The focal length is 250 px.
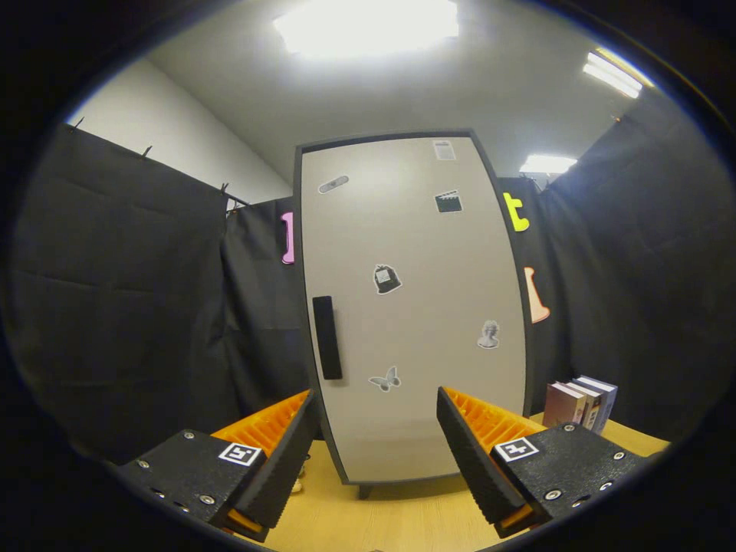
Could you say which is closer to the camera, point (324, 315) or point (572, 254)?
point (324, 315)

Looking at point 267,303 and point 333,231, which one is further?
point 267,303

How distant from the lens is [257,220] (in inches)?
46.97

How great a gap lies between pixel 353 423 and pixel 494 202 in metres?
0.479

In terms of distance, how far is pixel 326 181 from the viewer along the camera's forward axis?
15.96 inches

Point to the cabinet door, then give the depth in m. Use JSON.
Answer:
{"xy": [413, 307], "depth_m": 0.357}

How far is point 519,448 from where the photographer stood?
0.057 meters

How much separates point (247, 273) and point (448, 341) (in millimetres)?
995

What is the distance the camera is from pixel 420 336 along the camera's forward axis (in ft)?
1.146

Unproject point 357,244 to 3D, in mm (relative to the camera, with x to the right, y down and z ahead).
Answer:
(-16, -56, 380)

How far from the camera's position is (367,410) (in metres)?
0.339

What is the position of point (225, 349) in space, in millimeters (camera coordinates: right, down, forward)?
(-617, 353, 908)

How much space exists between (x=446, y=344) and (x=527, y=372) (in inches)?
6.15

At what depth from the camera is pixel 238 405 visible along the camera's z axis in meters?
0.838

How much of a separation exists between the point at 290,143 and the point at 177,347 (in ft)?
6.874

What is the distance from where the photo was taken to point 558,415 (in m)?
0.395

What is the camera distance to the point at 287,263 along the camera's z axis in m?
1.098

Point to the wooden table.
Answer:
(390,520)

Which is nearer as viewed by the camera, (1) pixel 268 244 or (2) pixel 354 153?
(2) pixel 354 153
